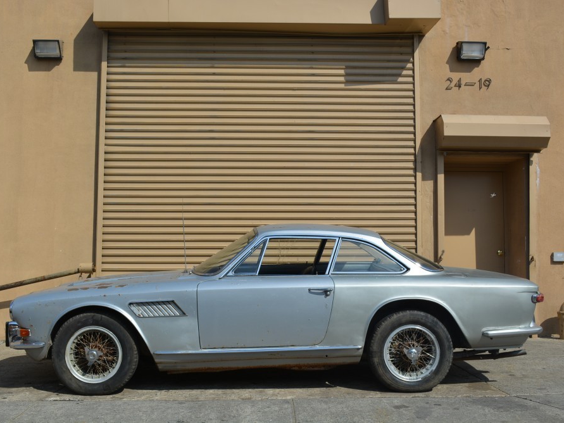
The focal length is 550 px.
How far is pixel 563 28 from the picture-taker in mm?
7880

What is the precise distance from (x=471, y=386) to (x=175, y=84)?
5.24 metres

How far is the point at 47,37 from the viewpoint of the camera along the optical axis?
24.7 feet

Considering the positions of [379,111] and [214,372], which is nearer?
[214,372]

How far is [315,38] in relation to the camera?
7.76 meters

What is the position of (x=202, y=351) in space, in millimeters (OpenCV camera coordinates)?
(-681, 1191, 4701)

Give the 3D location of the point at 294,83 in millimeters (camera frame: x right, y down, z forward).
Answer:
(175, -1771, 7678)

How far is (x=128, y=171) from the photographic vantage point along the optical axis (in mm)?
7405

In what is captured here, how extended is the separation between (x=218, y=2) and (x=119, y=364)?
16.2 feet

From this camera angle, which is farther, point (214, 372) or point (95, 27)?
point (95, 27)

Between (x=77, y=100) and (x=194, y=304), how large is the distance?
4.13 meters

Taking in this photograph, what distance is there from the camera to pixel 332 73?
25.3ft

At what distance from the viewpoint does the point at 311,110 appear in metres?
7.65

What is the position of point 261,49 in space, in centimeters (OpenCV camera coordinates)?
(-28, -226, 769)

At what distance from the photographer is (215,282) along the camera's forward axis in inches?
190

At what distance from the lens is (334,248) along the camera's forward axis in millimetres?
5082

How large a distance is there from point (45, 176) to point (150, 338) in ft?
12.1

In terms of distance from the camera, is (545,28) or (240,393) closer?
(240,393)

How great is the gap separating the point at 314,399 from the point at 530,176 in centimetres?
479

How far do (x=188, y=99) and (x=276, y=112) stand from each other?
3.97 ft

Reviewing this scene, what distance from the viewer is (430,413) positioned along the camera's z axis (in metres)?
4.32
